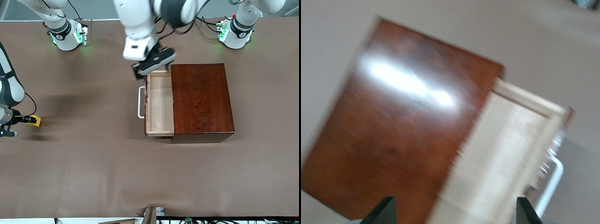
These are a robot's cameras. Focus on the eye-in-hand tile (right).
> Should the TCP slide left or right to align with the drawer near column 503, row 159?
right
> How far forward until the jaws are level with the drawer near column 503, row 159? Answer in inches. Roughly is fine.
9
